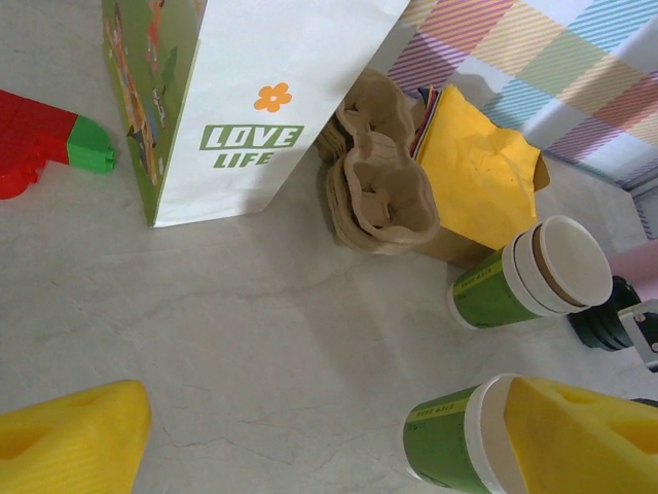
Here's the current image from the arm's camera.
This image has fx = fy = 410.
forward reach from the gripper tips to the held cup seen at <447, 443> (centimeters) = 13.3
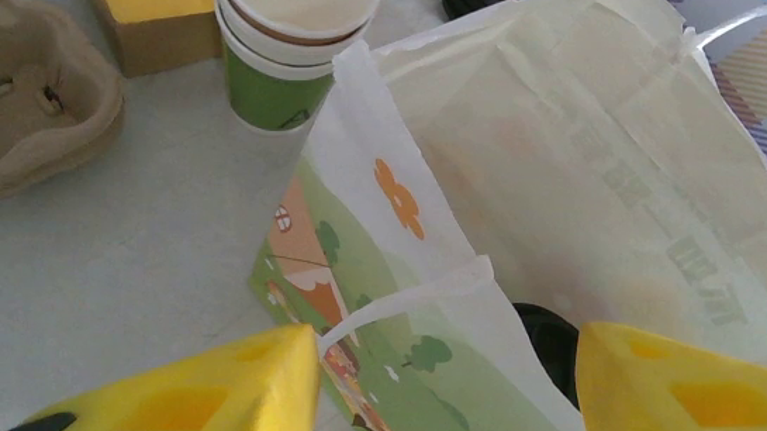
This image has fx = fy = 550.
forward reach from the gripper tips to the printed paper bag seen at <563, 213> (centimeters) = 18.0
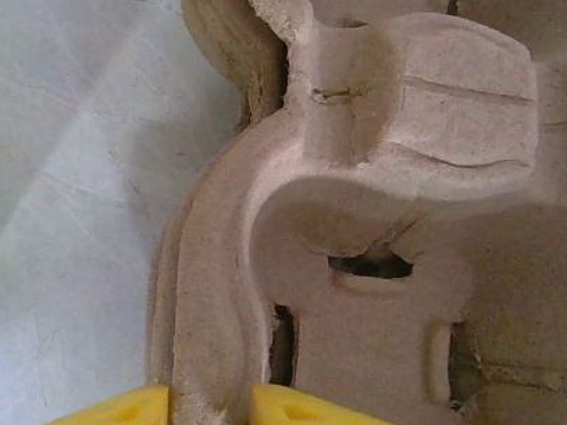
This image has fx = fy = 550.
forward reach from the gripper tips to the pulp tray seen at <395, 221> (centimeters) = 4.2
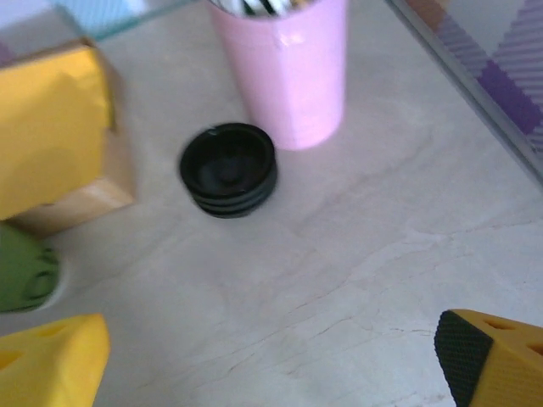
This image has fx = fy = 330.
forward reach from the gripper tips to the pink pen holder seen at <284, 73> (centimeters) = 19.7
